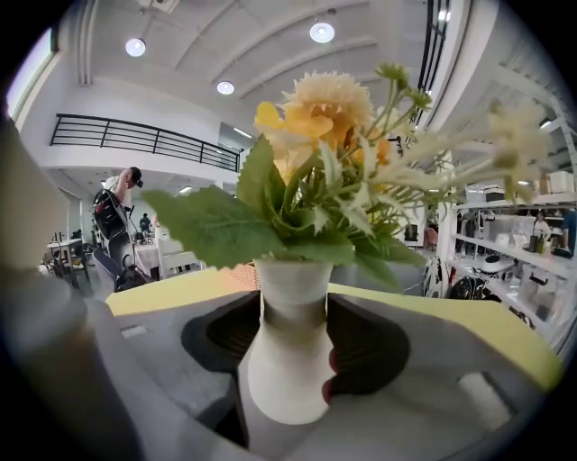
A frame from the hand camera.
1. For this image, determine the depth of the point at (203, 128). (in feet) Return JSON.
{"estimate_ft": 11.5}
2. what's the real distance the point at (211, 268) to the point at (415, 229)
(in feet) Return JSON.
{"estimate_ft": 19.2}
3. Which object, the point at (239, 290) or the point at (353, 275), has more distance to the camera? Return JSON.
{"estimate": "point at (353, 275)"}
